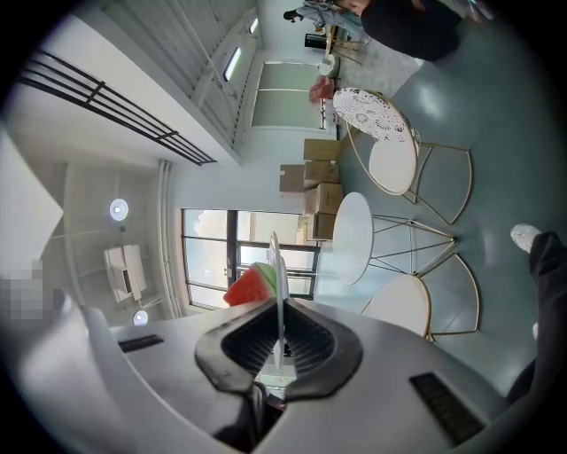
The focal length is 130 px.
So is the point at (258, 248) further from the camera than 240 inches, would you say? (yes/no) no
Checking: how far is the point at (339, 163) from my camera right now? around 2.539 meters
